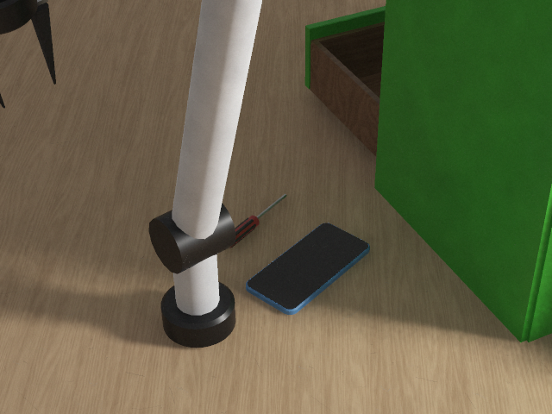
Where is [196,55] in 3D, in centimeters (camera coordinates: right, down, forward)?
(-6.4, -12.1, 81.2)

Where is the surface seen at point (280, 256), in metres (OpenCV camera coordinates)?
(0.005, 0.057, 1.159)

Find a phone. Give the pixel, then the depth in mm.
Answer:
(307, 268), 1142 mm

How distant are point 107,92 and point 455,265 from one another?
23.37 inches

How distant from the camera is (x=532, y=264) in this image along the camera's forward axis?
3.271ft

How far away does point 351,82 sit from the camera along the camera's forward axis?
4.275ft

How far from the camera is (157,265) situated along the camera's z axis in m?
1.162

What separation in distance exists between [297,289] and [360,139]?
0.289m

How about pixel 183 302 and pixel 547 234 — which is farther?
pixel 183 302

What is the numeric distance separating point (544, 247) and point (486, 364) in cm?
14.1

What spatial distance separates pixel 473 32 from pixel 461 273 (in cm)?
28.8

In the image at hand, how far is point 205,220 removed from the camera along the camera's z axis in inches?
37.72

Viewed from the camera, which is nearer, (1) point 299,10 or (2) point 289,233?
(2) point 289,233

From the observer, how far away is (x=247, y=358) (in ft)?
3.432

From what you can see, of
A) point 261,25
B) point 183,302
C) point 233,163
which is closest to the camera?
point 183,302

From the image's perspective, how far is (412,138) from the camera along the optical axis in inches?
45.13

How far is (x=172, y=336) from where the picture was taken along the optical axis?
3.466 ft

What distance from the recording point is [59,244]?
3.913ft
